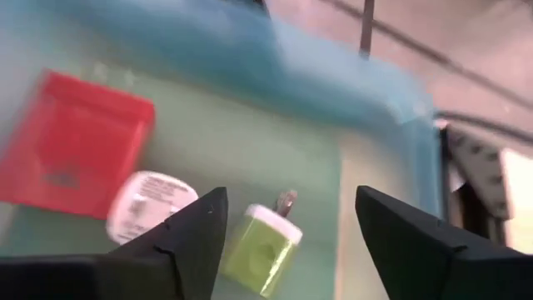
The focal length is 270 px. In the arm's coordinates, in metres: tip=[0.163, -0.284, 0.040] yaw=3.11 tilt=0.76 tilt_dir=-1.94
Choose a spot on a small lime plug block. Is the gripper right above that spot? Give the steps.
Small lime plug block: at (265, 244)
Going straight down, the gripper lands at: (276, 206)
Gap right in the image ≈ -0.005 m
Gap up in the image ≈ -0.018 m
Image right, in the arm's axes = (cos(yaw), sin(yaw)) = (cos(3.11), sin(3.11)) = (-1.000, 0.032)
Image up, in the arm's axes = (-sin(yaw), cos(yaw)) = (-0.032, -1.000)
Move = gap right × image right + gap up × image up = -0.005 × (-1.000, 0.032) + (-0.018) × (-0.032, -1.000) = (0.006, 0.018) m
New position = tip + move = (0.163, -0.284) + (0.006, 0.018) = (0.169, -0.266) m
Distance to move = √(0.006² + 0.018²) = 0.019 m
Lined up (within 0.02 m)? 0.019 < 0.02, so yes
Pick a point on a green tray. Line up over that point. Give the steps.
Green tray: at (375, 167)
Going straight down, the gripper lands at: (276, 206)
Gap right in the image ≈ 0.085 m
Gap up in the image ≈ 0.036 m
Image right, in the arm's axes = (cos(yaw), sin(yaw)) = (cos(3.11), sin(3.11)) = (-1.000, 0.032)
Image up, in the arm's axes = (-sin(yaw), cos(yaw)) = (-0.032, -1.000)
Move = gap right × image right + gap up × image up = 0.085 × (-1.000, 0.032) + 0.036 × (-0.032, -1.000) = (-0.086, -0.033) m
New position = tip + move = (0.163, -0.284) + (-0.086, -0.033) = (0.077, -0.317) m
Distance to move = √((-0.086)² + (-0.033)²) = 0.092 m
Already lined up (within 0.02 m)? 0.092 ≥ 0.02, so no
